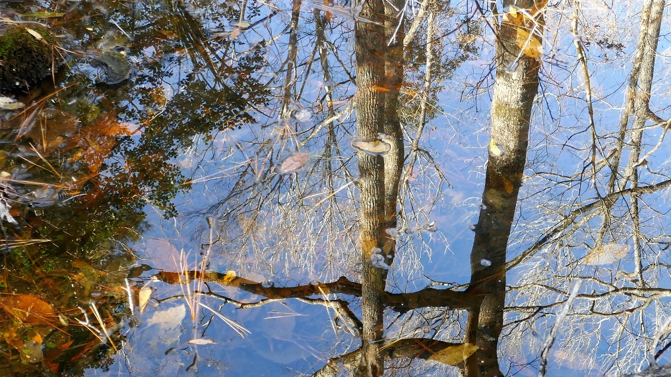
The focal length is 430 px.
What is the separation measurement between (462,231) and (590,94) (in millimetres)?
1827

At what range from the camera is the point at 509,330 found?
84.6 inches

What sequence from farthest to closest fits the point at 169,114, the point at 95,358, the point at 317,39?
the point at 317,39 → the point at 169,114 → the point at 95,358

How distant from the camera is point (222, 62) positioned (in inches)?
125

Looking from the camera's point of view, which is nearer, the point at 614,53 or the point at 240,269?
the point at 240,269

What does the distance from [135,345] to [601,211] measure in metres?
2.62

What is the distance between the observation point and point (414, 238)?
237cm

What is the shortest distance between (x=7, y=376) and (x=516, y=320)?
224 cm

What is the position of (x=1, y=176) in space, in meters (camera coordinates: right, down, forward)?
(-1.71, -0.06, 2.22)

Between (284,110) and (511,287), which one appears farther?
(284,110)

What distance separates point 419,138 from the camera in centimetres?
295

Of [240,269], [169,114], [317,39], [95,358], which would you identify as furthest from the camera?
[317,39]

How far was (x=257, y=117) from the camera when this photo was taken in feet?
9.25

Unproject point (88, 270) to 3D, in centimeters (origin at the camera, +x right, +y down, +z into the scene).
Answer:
(-114, 38, 201)

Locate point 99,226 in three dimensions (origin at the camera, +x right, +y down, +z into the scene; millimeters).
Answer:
(-1175, 189, 2170)

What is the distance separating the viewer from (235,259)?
2.14 metres

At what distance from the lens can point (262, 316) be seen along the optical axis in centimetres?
201

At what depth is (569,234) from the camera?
8.11ft

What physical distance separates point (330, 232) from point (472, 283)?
2.58 ft

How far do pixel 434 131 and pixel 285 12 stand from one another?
1.79 m

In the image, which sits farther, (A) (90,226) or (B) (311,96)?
(B) (311,96)

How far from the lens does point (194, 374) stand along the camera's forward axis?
181 centimetres

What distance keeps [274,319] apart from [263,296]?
5.0 inches
